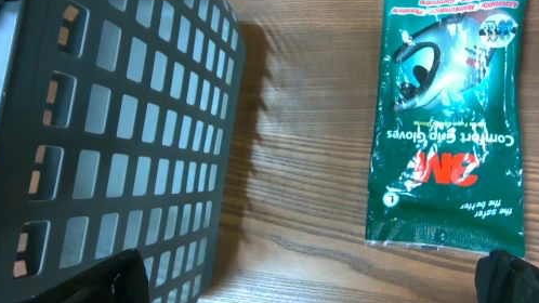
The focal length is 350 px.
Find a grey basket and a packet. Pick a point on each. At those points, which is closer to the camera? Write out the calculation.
Grey basket: at (113, 53), depth ≈ 19.8 cm
Packet: at (447, 161), depth ≈ 33.1 cm
Depths: 19.8 < 33.1
Answer: grey basket
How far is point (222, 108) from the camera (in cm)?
35.4
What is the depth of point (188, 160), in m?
0.296
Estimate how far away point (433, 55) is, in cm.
34.5
